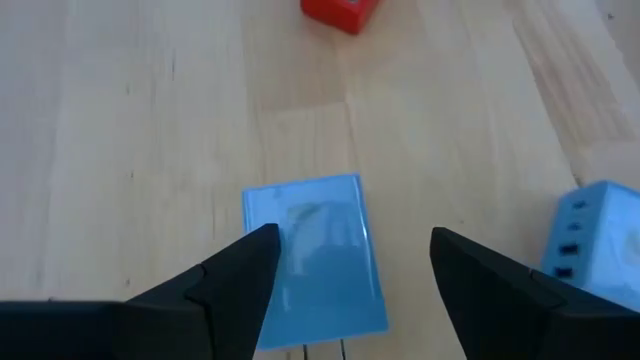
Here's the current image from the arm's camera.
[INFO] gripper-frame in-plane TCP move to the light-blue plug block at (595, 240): Right 83 millimetres, then down 0 millimetres.
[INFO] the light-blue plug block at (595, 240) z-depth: 109 millimetres.
